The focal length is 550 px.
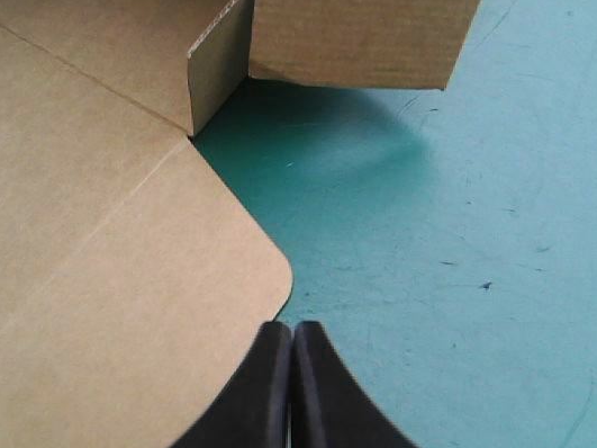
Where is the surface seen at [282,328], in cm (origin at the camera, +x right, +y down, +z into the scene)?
(-0.3, 2.1, 11.5)

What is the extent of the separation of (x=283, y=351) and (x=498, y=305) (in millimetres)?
173

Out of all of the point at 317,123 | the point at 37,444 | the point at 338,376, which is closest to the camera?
the point at 338,376

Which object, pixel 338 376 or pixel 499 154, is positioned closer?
pixel 338 376

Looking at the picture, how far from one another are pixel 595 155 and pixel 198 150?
20.0 cm

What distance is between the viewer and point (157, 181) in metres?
0.282

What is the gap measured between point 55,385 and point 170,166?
116 millimetres

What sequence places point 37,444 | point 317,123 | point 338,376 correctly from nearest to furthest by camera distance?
point 338,376 → point 37,444 → point 317,123

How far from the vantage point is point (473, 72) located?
0.308m

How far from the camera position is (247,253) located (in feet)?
0.861

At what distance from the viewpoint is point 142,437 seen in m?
0.227

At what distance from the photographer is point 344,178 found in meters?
0.280

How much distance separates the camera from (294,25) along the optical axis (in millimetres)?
246

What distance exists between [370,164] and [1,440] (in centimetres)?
20.5

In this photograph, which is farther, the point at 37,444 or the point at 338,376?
the point at 37,444

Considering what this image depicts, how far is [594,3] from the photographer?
12.96 inches

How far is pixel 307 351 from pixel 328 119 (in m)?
0.210

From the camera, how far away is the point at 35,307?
0.253m

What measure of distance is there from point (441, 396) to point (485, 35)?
0.205m

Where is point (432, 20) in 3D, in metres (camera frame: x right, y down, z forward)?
(0.059, -0.089, 0.246)

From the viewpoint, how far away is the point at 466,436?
0.225 metres

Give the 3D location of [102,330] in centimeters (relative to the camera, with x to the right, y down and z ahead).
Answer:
(-8.7, 4.7, 24.7)
